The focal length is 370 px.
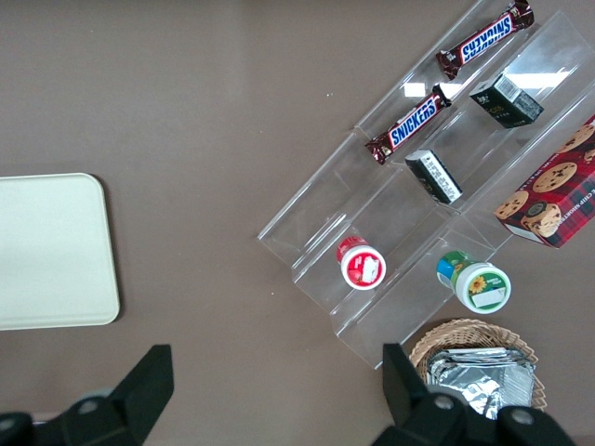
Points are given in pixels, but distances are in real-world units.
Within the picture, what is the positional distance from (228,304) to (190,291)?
6.9cm

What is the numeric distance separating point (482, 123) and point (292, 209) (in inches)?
12.83

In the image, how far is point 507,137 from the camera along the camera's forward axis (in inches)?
22.48

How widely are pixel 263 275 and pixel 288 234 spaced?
0.083 m

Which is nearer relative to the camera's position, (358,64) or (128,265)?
(358,64)

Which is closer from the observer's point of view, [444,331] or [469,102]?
[469,102]

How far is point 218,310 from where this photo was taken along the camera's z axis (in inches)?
25.05

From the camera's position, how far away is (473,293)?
0.388 m

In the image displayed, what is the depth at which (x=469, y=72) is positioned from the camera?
1.793 feet

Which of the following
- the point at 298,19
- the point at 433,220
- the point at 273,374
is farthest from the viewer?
the point at 273,374

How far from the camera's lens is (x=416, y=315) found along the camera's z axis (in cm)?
53.9

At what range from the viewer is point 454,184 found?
0.442m

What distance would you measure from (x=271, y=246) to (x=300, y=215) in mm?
72

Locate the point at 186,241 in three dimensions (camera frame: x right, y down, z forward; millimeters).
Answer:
(-196, 35, 618)

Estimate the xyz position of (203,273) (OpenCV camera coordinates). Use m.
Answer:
(-0.170, 0.091, 0.626)

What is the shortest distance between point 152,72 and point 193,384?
52.8 centimetres

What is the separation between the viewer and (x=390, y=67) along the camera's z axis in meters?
0.569

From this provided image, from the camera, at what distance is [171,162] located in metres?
0.597

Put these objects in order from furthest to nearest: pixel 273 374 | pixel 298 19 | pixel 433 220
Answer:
1. pixel 273 374
2. pixel 433 220
3. pixel 298 19

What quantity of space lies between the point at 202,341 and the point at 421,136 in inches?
19.73

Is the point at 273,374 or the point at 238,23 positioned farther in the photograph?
the point at 273,374

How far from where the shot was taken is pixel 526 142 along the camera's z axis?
497 millimetres

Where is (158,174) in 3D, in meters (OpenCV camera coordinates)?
(-0.235, -0.075, 0.601)
